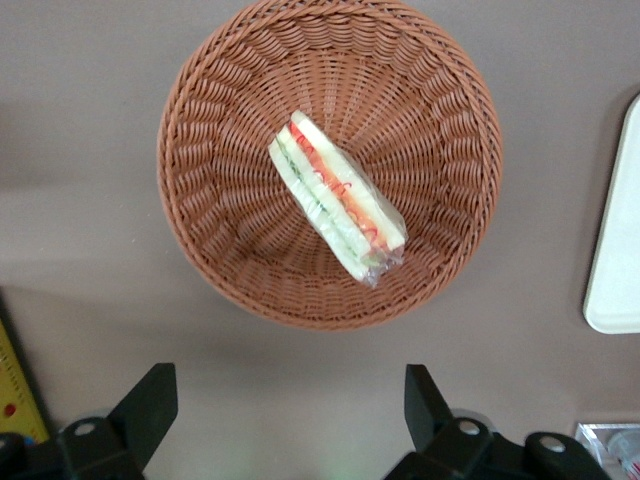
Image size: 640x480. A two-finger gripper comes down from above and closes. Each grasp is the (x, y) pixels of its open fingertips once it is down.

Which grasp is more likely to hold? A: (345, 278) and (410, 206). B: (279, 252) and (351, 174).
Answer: A

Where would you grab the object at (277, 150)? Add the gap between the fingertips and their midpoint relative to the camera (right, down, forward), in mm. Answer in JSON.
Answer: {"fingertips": [[332, 264], [398, 193]], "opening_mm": 75, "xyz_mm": [32, -11, 295]}

